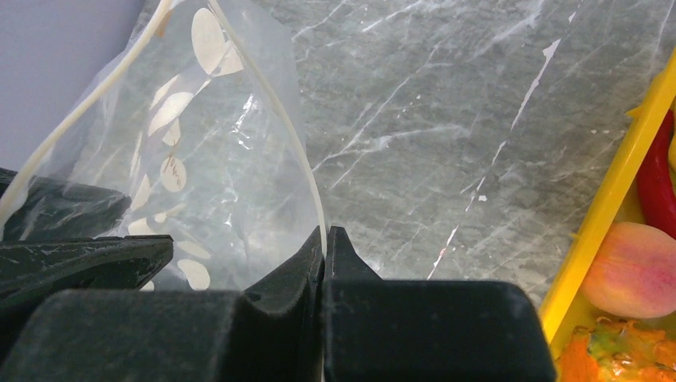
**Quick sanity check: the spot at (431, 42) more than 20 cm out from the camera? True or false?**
True.

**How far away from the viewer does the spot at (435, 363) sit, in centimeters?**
About 2.9 cm.

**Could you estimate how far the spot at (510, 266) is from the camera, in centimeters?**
About 35.0 cm.

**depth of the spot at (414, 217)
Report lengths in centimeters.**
About 37.6 cm.

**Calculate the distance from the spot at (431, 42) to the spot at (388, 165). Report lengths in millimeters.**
About 142 mm.

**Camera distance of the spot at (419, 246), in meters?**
About 0.373 m.

